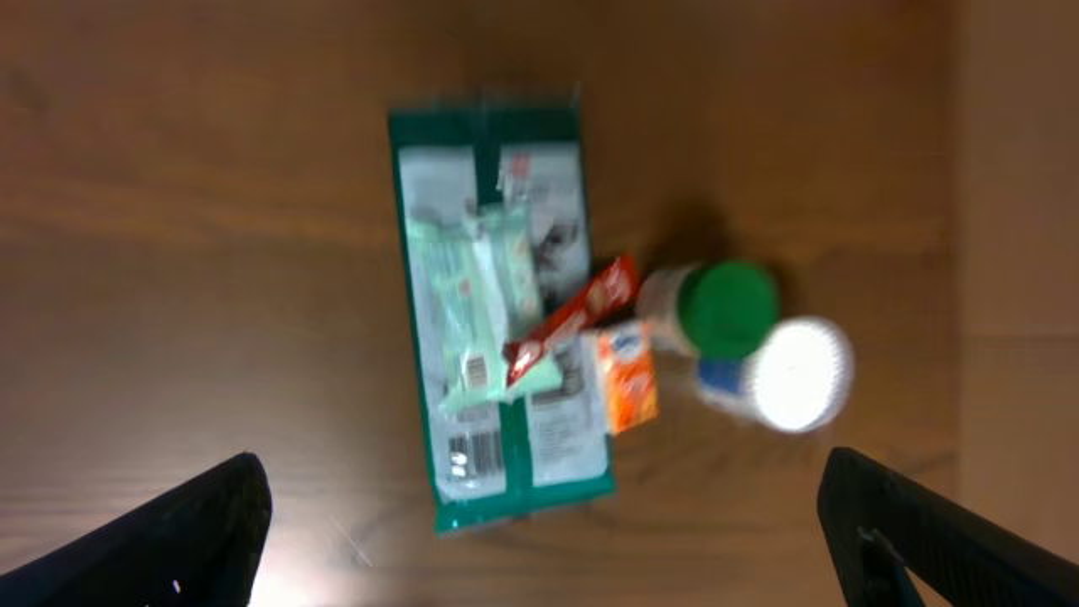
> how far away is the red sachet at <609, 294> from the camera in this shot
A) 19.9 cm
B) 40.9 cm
B
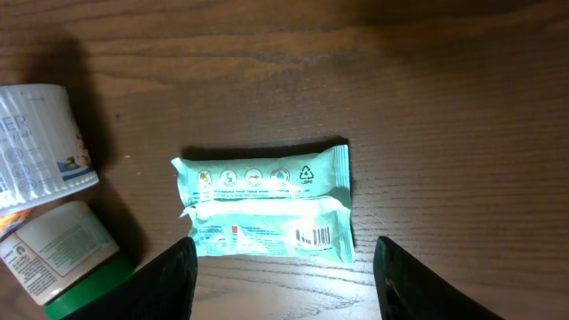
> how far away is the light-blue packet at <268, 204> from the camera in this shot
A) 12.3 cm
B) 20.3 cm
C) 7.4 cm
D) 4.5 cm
B
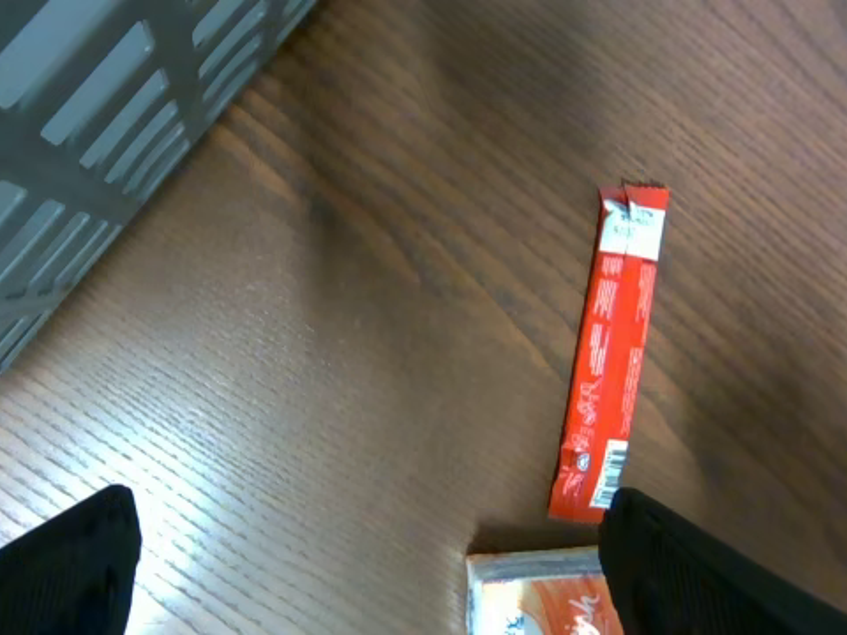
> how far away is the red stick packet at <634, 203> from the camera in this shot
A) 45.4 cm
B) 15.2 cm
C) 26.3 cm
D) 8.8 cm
C
